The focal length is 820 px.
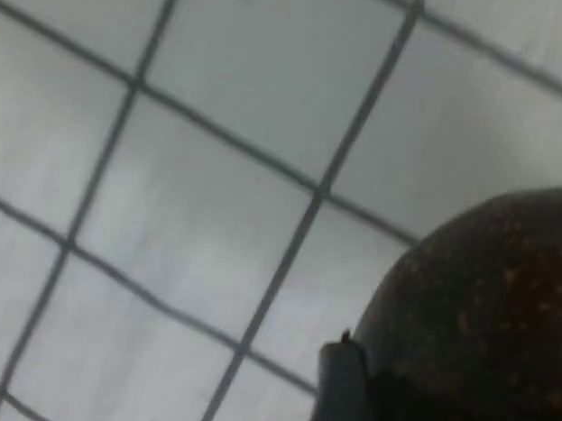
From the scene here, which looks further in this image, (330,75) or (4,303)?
(4,303)

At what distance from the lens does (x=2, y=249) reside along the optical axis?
0.711 ft

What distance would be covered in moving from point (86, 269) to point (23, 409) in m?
0.04

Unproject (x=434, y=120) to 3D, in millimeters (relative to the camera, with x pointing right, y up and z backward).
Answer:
(35, 20, -186)

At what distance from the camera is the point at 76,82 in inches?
8.08

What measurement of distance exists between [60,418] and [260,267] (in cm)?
7.2

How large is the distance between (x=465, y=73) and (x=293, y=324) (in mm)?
72

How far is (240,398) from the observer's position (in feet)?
0.68

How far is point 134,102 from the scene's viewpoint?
202mm

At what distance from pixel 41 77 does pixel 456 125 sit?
4.09 inches

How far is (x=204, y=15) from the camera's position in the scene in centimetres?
19.5

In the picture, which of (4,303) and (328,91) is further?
(4,303)

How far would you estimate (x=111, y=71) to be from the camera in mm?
202

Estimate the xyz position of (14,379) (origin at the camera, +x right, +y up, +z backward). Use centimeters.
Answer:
(-7.3, -4.6, -22.2)

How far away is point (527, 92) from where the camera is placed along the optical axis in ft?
0.59

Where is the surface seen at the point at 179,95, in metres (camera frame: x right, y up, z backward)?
(-0.025, 0.028, -0.199)

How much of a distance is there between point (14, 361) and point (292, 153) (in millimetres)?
96

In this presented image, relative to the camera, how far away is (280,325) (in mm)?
202

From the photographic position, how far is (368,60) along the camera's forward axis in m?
0.19

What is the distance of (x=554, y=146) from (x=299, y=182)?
0.06 m

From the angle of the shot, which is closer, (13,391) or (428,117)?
(428,117)
